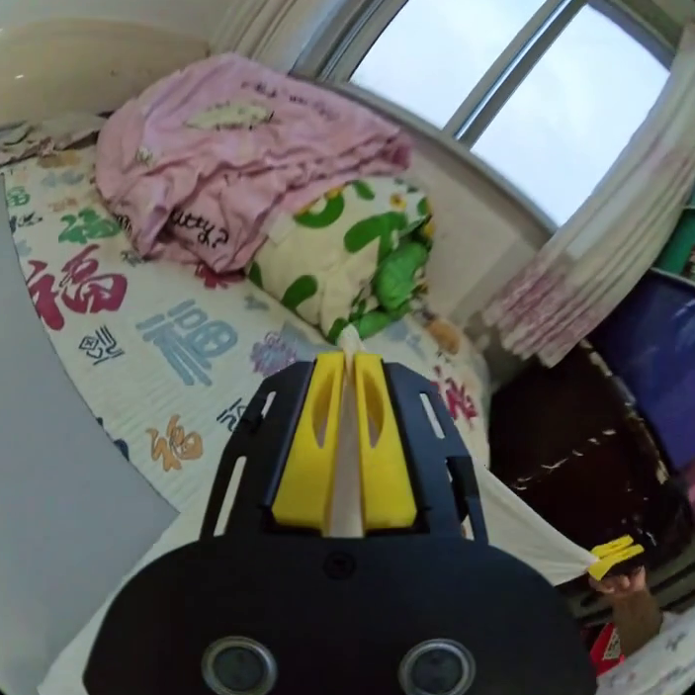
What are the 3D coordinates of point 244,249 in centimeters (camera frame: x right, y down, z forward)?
(-28.5, -27.1, 71.0)

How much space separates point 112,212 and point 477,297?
161.2 centimetres

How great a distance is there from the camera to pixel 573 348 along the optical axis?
0.944 metres

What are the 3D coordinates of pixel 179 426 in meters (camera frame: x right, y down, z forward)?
(-0.283, 0.133, 0.406)

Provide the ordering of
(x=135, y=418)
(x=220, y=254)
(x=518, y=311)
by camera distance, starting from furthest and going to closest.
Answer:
(x=518, y=311) → (x=220, y=254) → (x=135, y=418)

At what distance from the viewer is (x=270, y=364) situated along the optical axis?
0.609 m

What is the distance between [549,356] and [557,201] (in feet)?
2.929

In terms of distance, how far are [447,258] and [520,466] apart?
104.4 centimetres

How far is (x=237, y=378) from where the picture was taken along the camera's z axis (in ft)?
1.769

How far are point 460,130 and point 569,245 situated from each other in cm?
92.1

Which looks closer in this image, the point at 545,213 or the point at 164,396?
the point at 164,396

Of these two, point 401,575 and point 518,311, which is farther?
point 518,311

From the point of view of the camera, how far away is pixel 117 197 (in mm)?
599

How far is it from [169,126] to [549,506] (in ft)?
5.706

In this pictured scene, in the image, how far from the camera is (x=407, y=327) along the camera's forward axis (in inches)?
44.08

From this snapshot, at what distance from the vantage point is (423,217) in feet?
3.056

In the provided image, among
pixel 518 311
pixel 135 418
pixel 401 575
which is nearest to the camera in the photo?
pixel 401 575

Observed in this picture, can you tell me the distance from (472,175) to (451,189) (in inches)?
5.29

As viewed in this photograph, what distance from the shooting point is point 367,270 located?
75.3cm

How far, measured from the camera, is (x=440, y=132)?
1164 mm

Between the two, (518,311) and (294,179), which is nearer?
(294,179)

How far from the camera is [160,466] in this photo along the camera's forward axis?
347mm

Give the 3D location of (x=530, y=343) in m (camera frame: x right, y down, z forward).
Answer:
(0.837, -0.018, 1.108)
